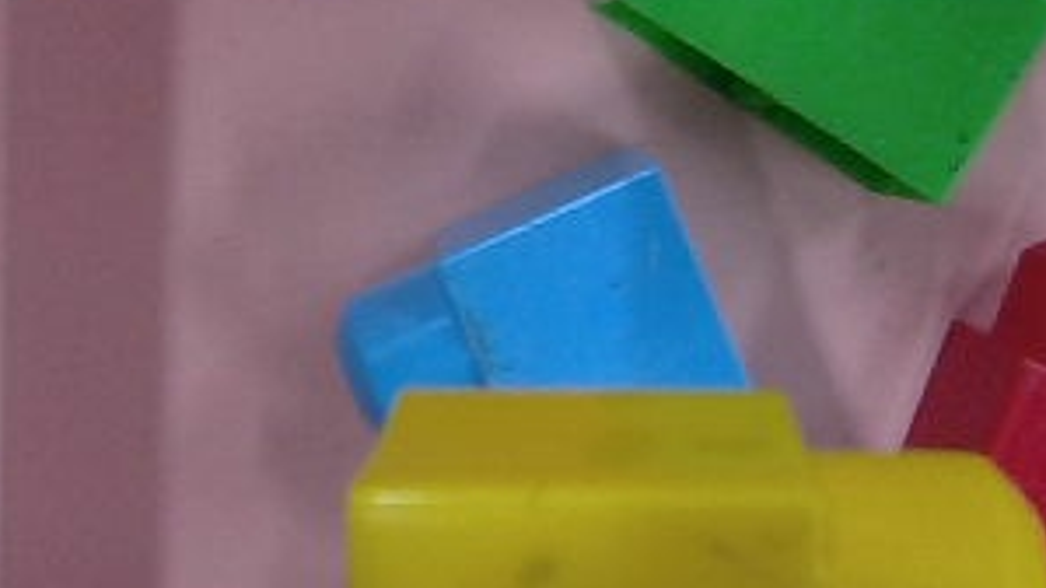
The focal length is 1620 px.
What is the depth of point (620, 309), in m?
0.25
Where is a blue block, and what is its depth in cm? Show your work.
Position in the image: (571, 285)
Endpoints: (358, 402), (698, 262)
Span in pixels = sqrt((698 - 358)^2 + (402 - 262)^2) = 368 px
Physical span ≈ 5.7 cm
Depth = focal length * physical span / span in pixels = 1620 * 5.7 / 368 = 25.1 cm
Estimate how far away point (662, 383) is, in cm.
25.3
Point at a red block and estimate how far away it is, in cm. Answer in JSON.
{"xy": [1040, 390], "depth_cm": 26.3}
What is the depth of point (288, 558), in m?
0.28
